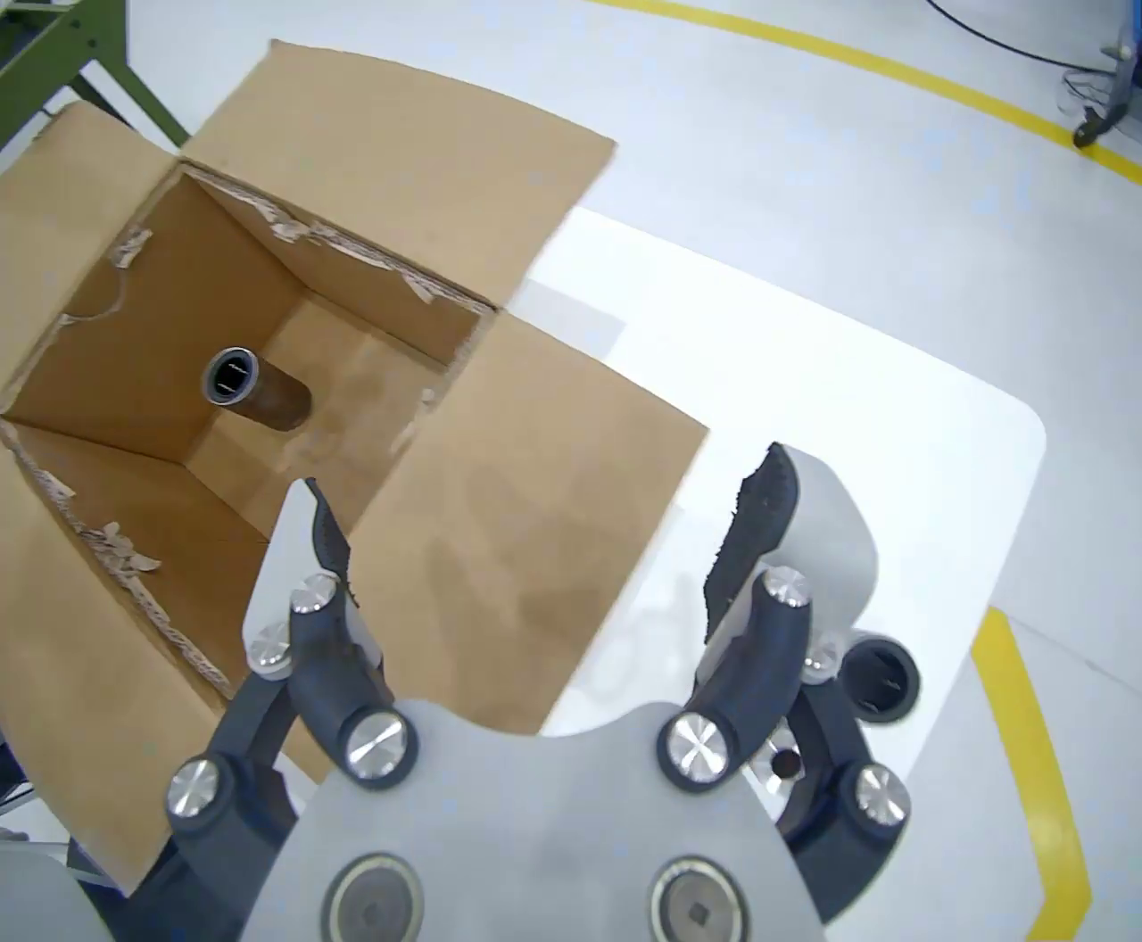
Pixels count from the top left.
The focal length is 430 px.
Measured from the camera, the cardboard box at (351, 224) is 24.1 cm away.
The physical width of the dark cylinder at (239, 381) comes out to 4.8 cm.
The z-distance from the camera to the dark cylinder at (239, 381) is 35.8 cm.
